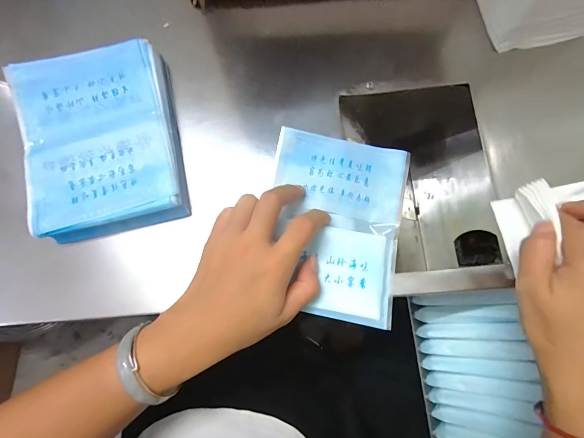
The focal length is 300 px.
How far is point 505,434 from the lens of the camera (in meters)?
0.285

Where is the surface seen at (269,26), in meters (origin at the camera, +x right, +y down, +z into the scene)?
(-0.024, -0.205, 0.323)

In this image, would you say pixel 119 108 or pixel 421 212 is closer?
pixel 119 108

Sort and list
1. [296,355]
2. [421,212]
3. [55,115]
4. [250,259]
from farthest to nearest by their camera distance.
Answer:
[296,355] → [421,212] → [55,115] → [250,259]

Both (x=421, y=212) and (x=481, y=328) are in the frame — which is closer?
(x=481, y=328)

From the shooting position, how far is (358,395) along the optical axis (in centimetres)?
46.5

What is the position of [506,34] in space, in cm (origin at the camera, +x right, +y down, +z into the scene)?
(20.5, -17.7, 29.0)

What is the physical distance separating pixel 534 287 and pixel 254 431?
0.277 meters

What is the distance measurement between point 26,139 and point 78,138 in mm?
48

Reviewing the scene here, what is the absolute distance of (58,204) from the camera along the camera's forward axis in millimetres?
254

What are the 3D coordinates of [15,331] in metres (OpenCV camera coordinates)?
(-0.798, 0.325, 0.875)

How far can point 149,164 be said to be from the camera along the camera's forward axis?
262mm

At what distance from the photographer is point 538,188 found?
238mm

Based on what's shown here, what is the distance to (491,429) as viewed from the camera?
0.293 metres

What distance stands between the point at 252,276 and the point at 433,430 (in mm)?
279

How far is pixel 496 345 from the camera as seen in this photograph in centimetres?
29.7

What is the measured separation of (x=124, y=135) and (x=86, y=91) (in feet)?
0.204

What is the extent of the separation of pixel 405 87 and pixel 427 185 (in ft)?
0.569

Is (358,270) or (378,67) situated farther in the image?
(378,67)

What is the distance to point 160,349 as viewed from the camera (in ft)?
0.706

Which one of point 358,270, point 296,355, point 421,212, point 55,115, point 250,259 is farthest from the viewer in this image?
point 296,355

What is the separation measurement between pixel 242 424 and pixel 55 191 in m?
0.281

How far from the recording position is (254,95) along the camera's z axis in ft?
0.992
